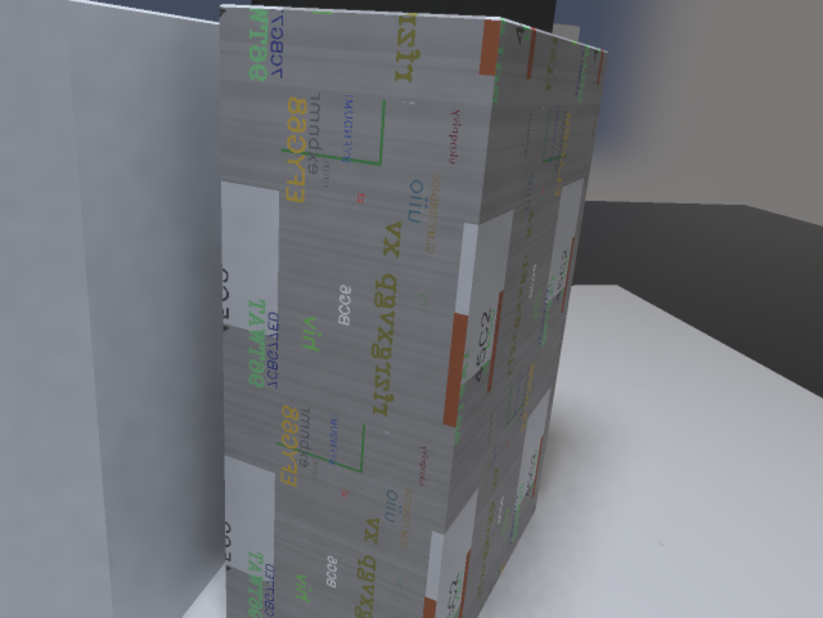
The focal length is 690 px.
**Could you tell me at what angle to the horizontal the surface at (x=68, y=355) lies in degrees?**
90

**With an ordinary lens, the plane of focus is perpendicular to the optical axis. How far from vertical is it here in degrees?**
19

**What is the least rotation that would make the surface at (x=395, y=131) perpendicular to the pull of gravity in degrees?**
90

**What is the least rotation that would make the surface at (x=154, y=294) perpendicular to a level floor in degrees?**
0

